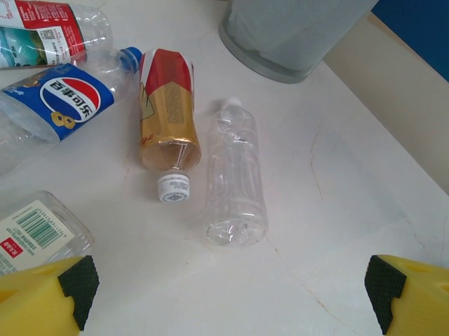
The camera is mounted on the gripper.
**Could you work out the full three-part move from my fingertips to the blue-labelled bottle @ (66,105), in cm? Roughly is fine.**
15cm to the left / 1cm up / 19cm forward

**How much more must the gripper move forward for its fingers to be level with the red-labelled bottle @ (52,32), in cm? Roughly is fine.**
27cm

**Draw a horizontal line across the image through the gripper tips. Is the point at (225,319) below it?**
yes

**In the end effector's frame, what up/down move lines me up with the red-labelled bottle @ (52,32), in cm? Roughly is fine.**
8cm up

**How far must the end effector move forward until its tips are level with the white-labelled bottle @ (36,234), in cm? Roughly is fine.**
7cm

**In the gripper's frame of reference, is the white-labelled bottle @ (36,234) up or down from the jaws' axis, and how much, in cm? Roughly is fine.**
4cm down

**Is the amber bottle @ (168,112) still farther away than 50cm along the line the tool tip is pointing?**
no

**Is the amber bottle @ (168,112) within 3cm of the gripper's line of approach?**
no

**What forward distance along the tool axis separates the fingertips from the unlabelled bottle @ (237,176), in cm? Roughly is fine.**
18cm

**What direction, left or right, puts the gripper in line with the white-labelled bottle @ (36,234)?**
left

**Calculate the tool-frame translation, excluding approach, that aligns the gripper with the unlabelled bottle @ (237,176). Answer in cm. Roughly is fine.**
1cm to the right / 6cm down

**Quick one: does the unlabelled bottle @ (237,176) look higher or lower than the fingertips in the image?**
higher

